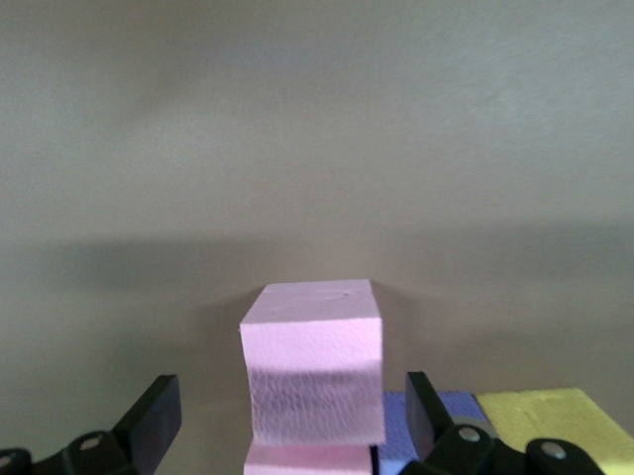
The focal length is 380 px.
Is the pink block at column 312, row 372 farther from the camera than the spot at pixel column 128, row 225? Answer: no
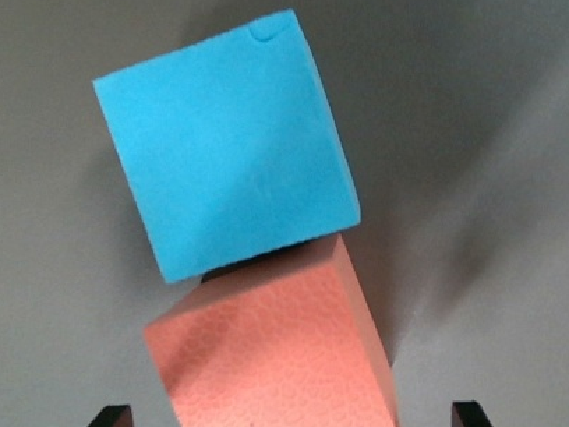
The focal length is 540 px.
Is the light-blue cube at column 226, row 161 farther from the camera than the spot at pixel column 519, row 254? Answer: no
